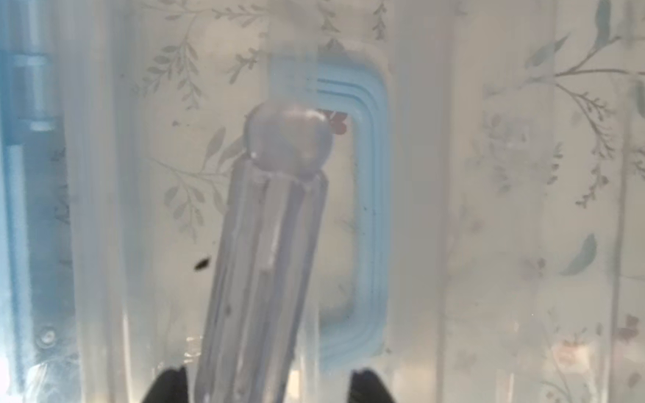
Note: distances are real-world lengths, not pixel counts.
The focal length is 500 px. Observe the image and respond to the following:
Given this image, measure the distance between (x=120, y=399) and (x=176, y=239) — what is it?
69 millimetres

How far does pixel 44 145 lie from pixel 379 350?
0.567 ft

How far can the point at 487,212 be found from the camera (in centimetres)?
25.1

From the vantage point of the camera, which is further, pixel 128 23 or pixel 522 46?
pixel 522 46

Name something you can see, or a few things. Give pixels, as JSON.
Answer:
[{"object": "clear-handled screwdriver", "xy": [265, 268]}]

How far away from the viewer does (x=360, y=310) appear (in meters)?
0.244

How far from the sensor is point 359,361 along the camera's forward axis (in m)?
0.250

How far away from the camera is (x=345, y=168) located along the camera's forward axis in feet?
0.733

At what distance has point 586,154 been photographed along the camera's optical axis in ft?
0.852

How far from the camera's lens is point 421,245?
245mm

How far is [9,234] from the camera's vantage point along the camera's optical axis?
0.613 feet

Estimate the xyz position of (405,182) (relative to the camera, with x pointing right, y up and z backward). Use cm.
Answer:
(3.7, 1.0, -23.4)

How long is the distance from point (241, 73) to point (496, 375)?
7.56 inches

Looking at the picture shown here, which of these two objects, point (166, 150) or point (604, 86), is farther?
point (604, 86)

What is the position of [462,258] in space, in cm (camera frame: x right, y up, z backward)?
(6.5, -2.3, -25.3)

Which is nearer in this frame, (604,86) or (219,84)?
(219,84)

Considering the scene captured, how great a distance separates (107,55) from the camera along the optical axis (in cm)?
18.1

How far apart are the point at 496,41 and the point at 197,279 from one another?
6.61 inches
